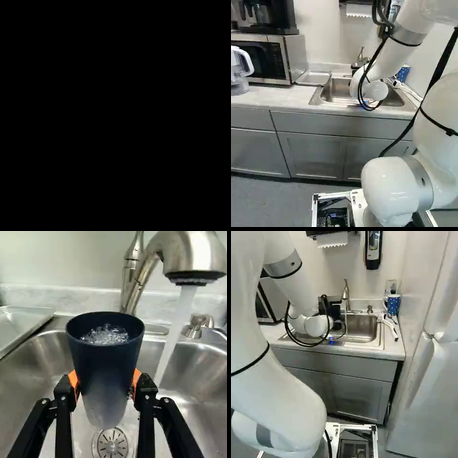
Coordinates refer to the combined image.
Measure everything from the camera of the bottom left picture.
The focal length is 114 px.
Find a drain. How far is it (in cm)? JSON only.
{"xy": [111, 444], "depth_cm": 28.8}
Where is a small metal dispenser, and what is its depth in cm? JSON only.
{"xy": [194, 325], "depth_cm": 31.0}
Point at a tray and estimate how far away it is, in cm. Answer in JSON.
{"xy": [0, 337], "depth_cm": 37.1}
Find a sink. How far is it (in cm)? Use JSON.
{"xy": [213, 387], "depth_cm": 28.8}
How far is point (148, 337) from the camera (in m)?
0.324
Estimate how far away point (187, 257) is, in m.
0.088
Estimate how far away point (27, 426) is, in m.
0.096
